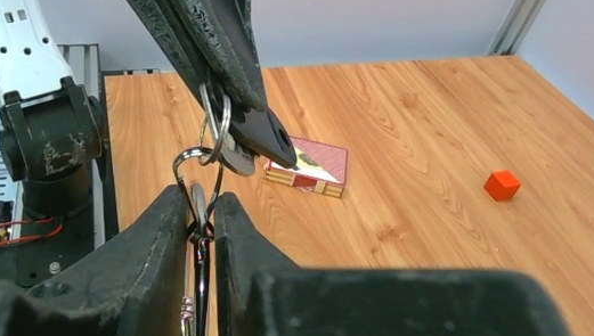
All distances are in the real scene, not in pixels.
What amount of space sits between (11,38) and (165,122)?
10.31 inches

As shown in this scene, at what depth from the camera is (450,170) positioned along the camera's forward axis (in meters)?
0.654

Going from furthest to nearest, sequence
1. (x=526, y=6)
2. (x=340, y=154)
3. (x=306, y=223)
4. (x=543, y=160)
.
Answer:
(x=526, y=6)
(x=543, y=160)
(x=340, y=154)
(x=306, y=223)

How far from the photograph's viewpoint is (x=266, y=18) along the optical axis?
2.471 ft

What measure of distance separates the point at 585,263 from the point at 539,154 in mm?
177

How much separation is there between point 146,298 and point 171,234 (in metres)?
0.033

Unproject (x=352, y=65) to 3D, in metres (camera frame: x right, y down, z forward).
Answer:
(0.085, -0.163, 0.789)

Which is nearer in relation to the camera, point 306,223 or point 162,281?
point 162,281

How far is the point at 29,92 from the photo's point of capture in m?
0.369

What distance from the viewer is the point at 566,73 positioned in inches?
33.80

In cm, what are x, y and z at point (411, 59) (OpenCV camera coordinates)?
(20.1, -19.6, 91.3)

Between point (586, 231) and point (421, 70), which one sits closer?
point (586, 231)

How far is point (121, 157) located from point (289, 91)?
266 millimetres

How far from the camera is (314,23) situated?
2.582ft

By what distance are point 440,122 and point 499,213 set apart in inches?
6.40

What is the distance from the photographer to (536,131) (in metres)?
0.752

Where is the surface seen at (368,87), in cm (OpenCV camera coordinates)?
(10.4, -12.2, 75.1)

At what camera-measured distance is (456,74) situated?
82.7cm

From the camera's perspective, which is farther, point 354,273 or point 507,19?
point 507,19

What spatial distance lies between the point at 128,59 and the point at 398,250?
48.7 centimetres

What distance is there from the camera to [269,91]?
27.50 inches

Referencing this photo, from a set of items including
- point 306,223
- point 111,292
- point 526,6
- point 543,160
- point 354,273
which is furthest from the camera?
point 526,6

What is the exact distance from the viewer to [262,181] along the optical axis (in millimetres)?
570
